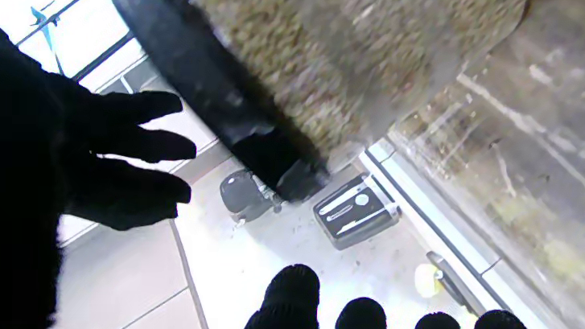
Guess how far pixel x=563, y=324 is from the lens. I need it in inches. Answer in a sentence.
The range from the camera to pixel x=563, y=324 is 14.6in.
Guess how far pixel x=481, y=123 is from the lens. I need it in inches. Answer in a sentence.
The range from the camera to pixel x=481, y=123 is 8.5in.
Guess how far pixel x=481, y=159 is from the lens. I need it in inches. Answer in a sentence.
The range from the camera to pixel x=481, y=159 is 9.9in.
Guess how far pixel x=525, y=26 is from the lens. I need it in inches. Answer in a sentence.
The range from the camera to pixel x=525, y=26 is 5.2in.
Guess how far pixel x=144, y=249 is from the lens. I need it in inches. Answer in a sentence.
The range from the camera to pixel x=144, y=249 is 30.3in.
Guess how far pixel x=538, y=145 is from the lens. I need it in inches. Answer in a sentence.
The range from the camera to pixel x=538, y=145 is 6.9in.
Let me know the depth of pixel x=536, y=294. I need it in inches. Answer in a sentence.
The distance from the camera to pixel x=536, y=294 is 15.2in.
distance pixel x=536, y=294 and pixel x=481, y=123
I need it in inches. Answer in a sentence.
A string stretched from pixel x=536, y=294 to pixel x=481, y=123 would measure 10.1in.
